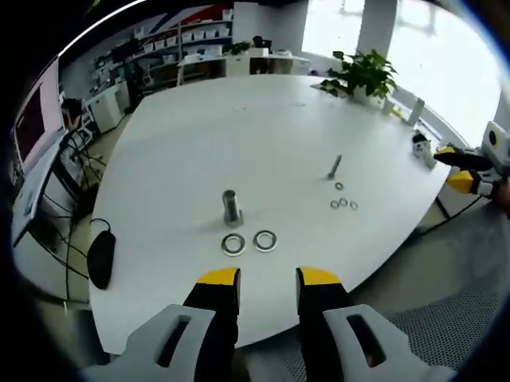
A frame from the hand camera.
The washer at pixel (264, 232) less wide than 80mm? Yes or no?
Yes.
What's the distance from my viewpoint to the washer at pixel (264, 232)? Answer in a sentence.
From the look of it, the washer at pixel (264, 232) is 251mm from the camera.
